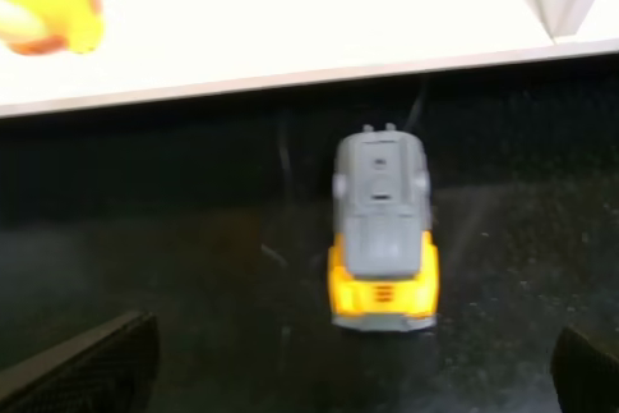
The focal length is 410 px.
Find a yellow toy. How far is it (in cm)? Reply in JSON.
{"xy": [384, 267], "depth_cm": 19.8}
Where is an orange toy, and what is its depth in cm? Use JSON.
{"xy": [44, 17], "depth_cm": 20.9}
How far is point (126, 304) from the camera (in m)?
0.272
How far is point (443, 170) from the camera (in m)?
0.289
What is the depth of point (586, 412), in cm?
8.5
